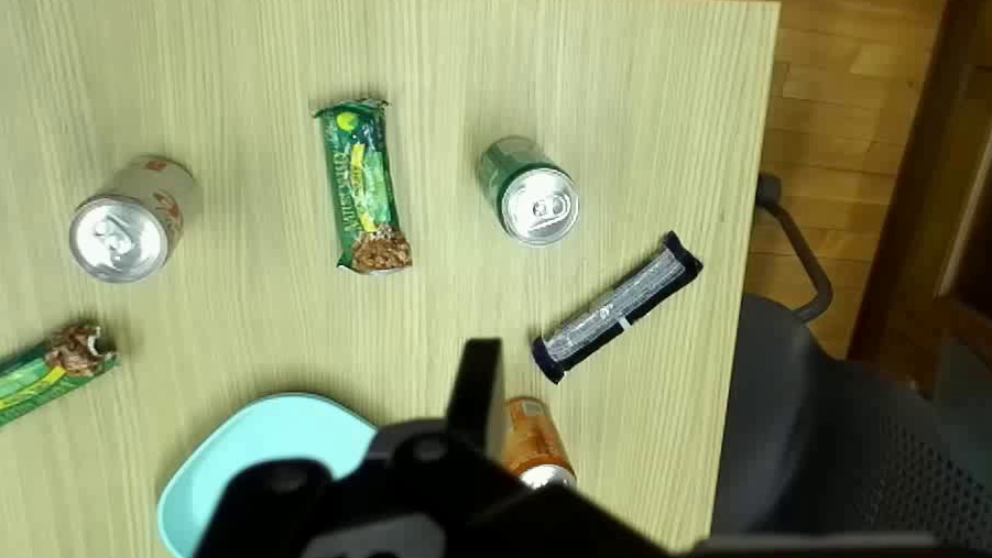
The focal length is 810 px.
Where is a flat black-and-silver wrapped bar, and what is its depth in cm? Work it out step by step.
Location: (619, 309)
Endpoints: (541, 368), (688, 250)
Size in pixels = sqrt((688 - 541)^2 + (368 - 250)^2) = 189 px
Physical size ≈ 15.8 cm
Depth = focal length * physical size / size in pixels = 810 * 15.8 / 189 = 67.7 cm
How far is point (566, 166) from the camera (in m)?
0.634
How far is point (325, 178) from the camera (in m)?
0.597
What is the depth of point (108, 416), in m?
0.629
